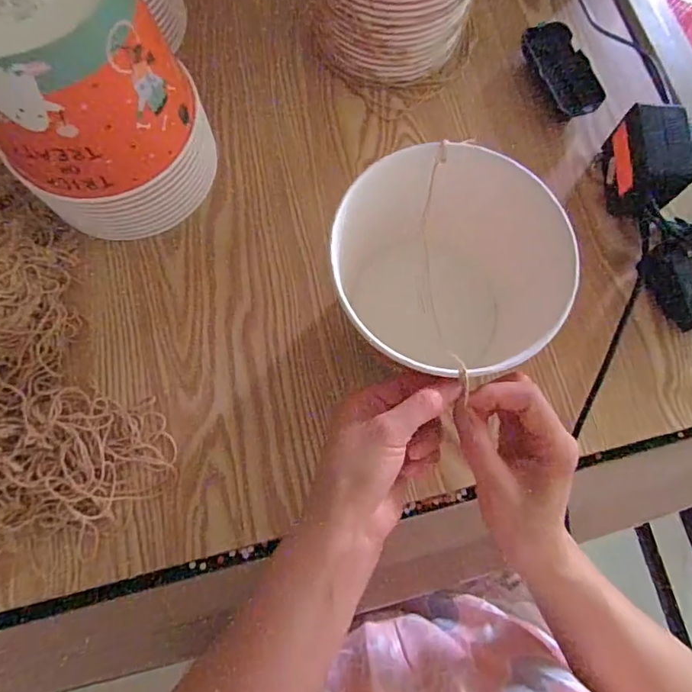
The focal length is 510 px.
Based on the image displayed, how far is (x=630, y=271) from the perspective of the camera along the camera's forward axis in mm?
459

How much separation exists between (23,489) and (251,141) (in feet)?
1.177

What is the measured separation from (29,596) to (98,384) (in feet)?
0.529

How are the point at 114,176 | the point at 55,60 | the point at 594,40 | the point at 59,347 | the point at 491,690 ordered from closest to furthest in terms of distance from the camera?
the point at 55,60, the point at 491,690, the point at 114,176, the point at 59,347, the point at 594,40

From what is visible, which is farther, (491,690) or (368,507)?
(491,690)

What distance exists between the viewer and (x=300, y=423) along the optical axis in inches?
17.00

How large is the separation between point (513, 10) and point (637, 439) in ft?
1.538

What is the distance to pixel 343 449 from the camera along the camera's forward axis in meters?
0.304

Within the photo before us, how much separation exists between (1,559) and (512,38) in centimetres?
67.5

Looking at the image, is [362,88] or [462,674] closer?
[462,674]

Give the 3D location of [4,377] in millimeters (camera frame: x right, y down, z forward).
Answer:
(-260, 22, 395)

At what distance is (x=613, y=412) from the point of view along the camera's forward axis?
1.436ft

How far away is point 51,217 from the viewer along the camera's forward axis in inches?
17.87

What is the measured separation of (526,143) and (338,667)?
0.491 m

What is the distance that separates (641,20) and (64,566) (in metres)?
0.780

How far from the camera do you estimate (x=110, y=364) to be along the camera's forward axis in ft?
1.430

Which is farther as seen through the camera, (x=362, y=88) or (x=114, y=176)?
(x=362, y=88)

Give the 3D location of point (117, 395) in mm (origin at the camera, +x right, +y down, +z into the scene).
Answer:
(-189, 39, 429)

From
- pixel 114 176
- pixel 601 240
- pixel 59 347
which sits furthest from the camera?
pixel 601 240

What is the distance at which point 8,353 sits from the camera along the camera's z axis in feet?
1.316

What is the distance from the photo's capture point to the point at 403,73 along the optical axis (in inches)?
19.28

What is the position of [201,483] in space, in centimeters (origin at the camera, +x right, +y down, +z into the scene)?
(-11.6, 10.9, 42.2)

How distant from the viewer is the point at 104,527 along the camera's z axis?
1.338ft
